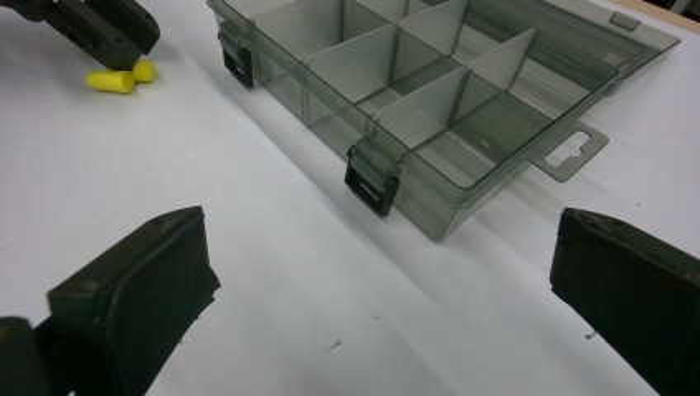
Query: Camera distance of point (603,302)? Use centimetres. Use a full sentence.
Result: The range from the camera to point (603,302) is 7.7 centimetres.
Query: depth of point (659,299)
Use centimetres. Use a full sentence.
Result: Seen from the camera, point (659,299) lies at a depth of 6.6 centimetres.
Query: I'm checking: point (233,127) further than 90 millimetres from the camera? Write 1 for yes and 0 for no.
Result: 1
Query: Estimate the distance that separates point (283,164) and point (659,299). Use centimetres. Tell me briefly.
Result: Straight-line distance, point (283,164) to point (659,299): 15.3 centimetres.
